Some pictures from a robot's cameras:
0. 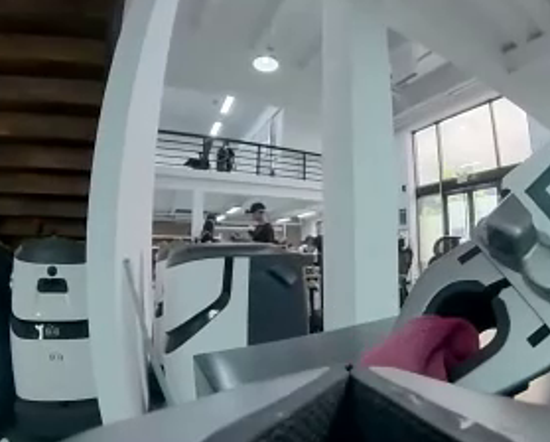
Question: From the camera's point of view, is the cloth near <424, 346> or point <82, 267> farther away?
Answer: point <82, 267>

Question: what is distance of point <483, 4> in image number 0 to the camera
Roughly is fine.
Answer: about 1.4 m

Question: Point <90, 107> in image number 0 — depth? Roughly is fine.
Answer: about 1.8 m

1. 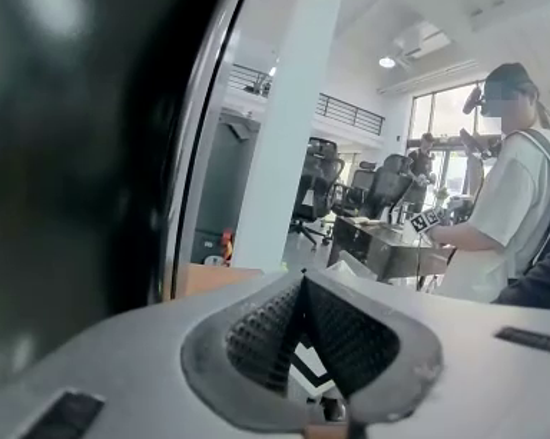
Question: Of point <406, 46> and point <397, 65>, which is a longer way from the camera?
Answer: point <397, 65>

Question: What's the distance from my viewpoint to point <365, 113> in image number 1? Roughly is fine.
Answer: about 6.5 m

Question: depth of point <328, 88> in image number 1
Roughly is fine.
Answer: about 6.1 m

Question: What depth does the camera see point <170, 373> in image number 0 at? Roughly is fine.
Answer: about 1.3 m

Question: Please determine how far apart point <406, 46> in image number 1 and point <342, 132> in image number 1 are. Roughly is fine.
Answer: about 3.4 m

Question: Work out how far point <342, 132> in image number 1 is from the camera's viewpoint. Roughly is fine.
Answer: about 6.6 m

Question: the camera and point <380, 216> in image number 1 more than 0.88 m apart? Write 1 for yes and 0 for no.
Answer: 1

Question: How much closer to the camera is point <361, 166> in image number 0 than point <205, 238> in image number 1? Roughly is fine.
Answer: 0.3 m

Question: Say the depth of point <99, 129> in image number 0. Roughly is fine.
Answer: about 1.0 m

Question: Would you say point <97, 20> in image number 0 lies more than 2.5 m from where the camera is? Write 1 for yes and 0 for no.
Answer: 0

